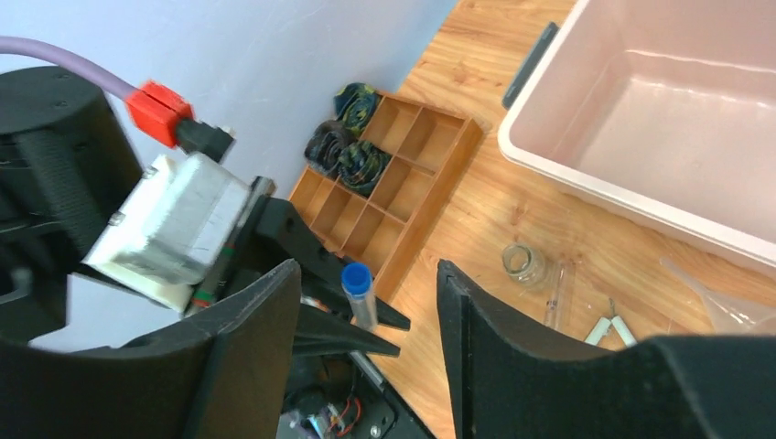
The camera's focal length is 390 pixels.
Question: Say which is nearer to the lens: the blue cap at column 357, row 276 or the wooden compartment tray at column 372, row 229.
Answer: Going with the blue cap.

